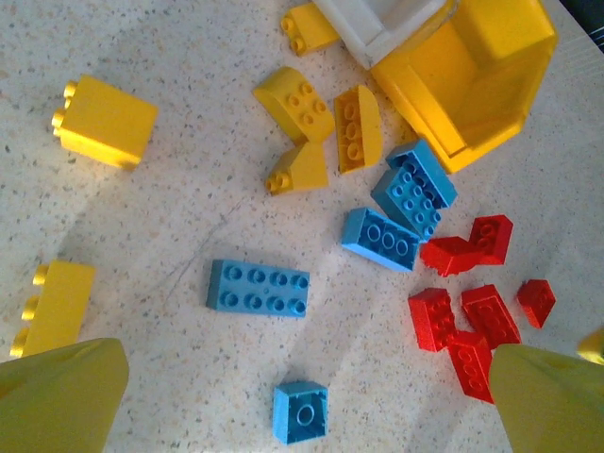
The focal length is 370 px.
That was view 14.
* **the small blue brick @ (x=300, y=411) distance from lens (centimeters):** 24.1
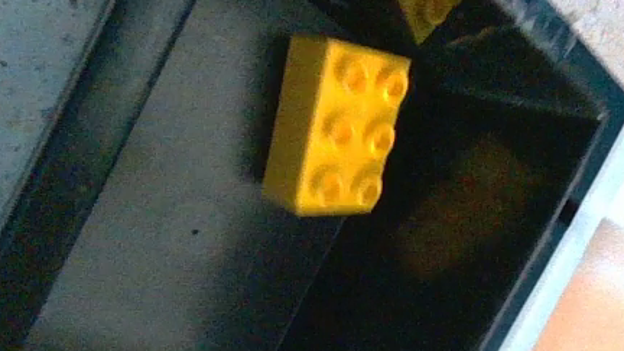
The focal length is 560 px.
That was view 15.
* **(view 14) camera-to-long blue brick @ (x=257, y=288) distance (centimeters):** 23.3
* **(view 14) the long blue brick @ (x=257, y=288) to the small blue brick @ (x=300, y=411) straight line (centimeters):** 8.8
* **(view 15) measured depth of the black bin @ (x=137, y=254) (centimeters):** 16.7
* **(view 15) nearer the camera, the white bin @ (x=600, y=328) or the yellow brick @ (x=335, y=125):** yellow brick
